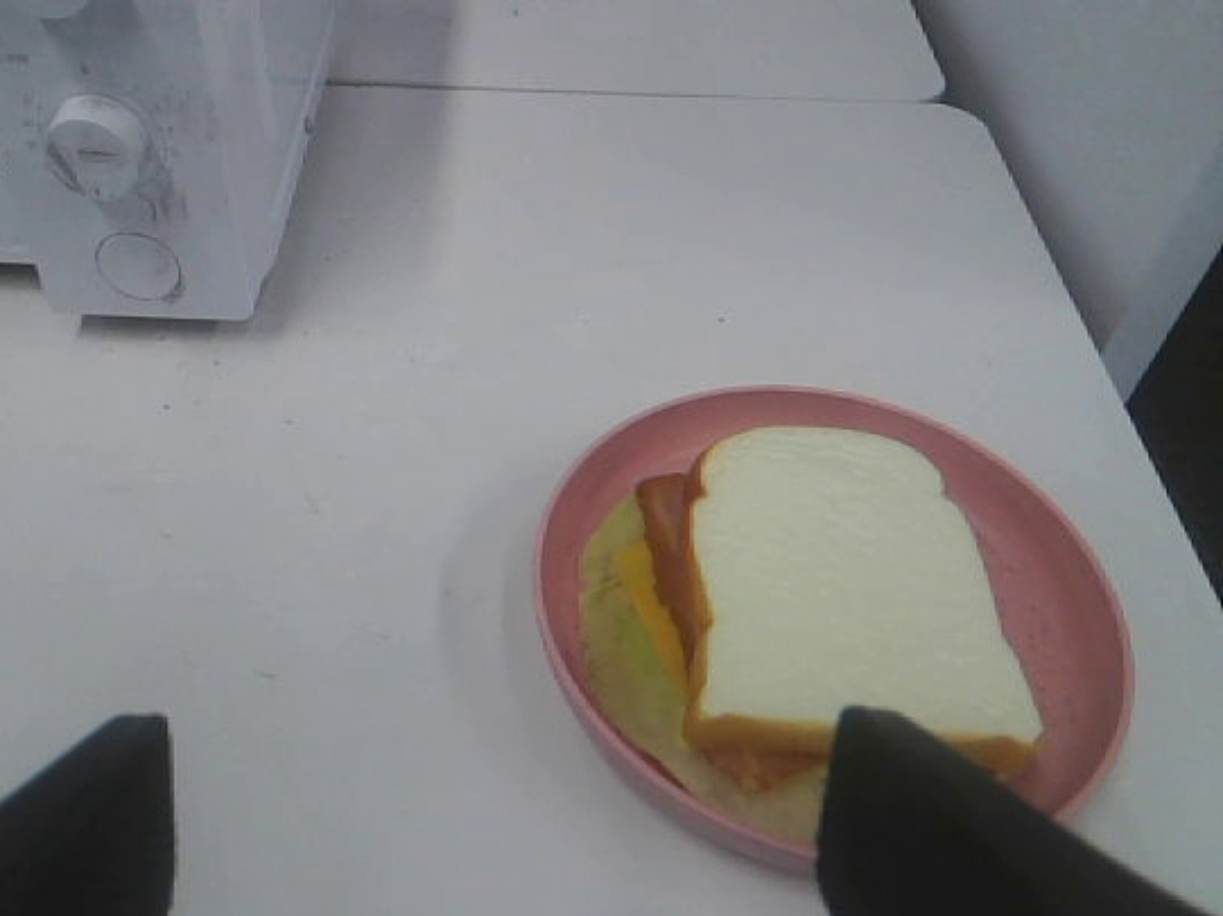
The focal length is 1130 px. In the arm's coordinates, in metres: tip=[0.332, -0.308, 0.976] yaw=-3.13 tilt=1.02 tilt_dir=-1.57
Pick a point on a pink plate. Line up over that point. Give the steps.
Pink plate: at (1079, 600)
Going straight down, the gripper lands: below the image
Error right in the image ~ 0.221 m
Error up in the image ~ 0.171 m
Image right, in the arm's axes = (cos(yaw), sin(yaw)) = (cos(-3.13), sin(-3.13)) = (-1.000, -0.012)
Image up, in the arm's axes = (-sin(yaw), cos(yaw)) = (0.012, -1.000)
Move = error right * image right + error up * image up = 0.221 * (-1.000, -0.012) + 0.171 * (0.012, -1.000) = (-0.219, -0.174) m
Goal = tip + move = (0.332, -0.308) + (-0.219, -0.174) = (0.113, -0.482) m
Distance to move = sqrt((-0.219)**2 + (-0.174)**2) = 0.280 m
Lined up to begin with (within 0.02 m)? 0.280 >= 0.02, so no
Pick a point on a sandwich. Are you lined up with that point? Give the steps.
Sandwich: at (842, 600)
Going straight down, the gripper lands: below the image
Error right in the image ~ 0.124 m
Error up in the image ~ 0.154 m
Image right, in the arm's axes = (cos(yaw), sin(yaw)) = (cos(-3.13), sin(-3.13)) = (-1.000, -0.012)
Image up, in the arm's axes = (-sin(yaw), cos(yaw)) = (0.012, -1.000)
Move = error right * image right + error up * image up = 0.124 * (-1.000, -0.012) + 0.154 * (0.012, -1.000) = (-0.122, -0.155) m
Goal = tip + move = (0.332, -0.308) + (-0.122, -0.155) = (0.210, -0.463) m
Distance to move = sqrt((-0.122)**2 + (-0.155)**2) = 0.197 m
Lined up (within 0.02 m)? 0.197 >= 0.02, so no
